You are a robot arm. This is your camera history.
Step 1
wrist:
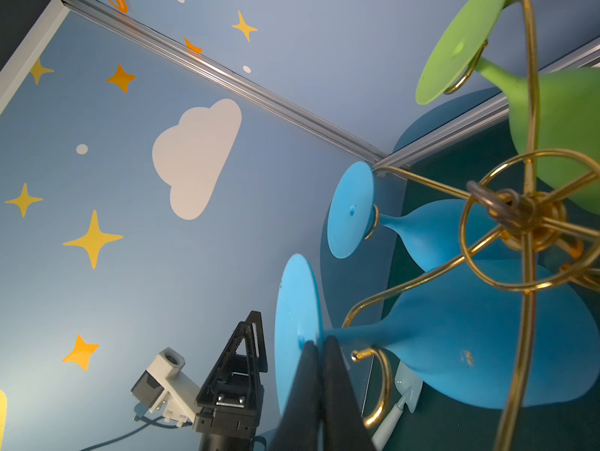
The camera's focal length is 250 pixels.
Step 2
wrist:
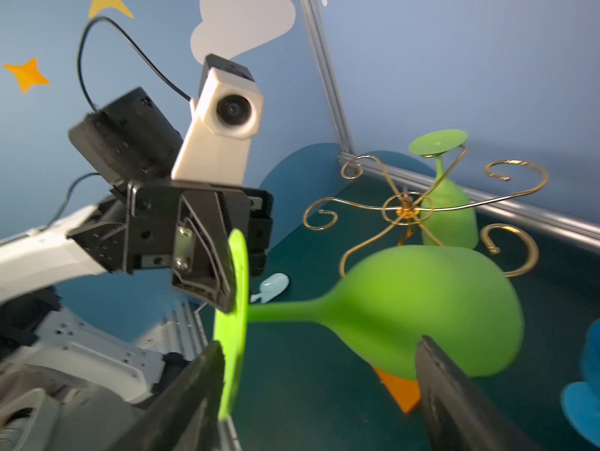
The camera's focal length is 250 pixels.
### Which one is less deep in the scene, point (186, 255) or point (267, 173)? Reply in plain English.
Of point (186, 255) and point (267, 173), the one in front from the camera's view is point (186, 255).

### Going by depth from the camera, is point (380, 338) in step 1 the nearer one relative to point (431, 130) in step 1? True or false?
True

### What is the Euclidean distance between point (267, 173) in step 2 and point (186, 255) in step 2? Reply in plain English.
A straight line from point (267, 173) in step 2 to point (186, 255) in step 2 would be 67.0 centimetres long.

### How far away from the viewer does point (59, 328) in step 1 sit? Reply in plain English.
The image puts point (59, 328) in step 1 at a depth of 54.6 centimetres.

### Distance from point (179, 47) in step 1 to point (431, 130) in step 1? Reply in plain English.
The distance of point (431, 130) in step 1 from point (179, 47) in step 1 is about 64.0 centimetres.

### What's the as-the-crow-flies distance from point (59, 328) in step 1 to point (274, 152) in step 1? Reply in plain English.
Taking depth into account, point (59, 328) in step 1 and point (274, 152) in step 1 are 57.1 centimetres apart.

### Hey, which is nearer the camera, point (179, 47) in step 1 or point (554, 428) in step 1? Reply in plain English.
Of point (179, 47) in step 1 and point (554, 428) in step 1, the one in front from the camera's view is point (554, 428) in step 1.

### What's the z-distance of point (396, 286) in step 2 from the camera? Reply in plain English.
Seen from the camera, point (396, 286) in step 2 lies at a depth of 13.5 centimetres.

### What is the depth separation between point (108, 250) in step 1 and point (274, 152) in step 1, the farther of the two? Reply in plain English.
Relative to the camera, point (274, 152) in step 1 is deeper than point (108, 250) in step 1 by 10.9 centimetres.

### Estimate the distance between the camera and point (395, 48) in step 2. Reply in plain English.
From where the picture was taken, point (395, 48) in step 2 is about 55.1 centimetres away.

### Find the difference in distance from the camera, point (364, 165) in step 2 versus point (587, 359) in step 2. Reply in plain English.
From the camera, point (364, 165) in step 2 is more distant than point (587, 359) in step 2 by 57.0 centimetres.

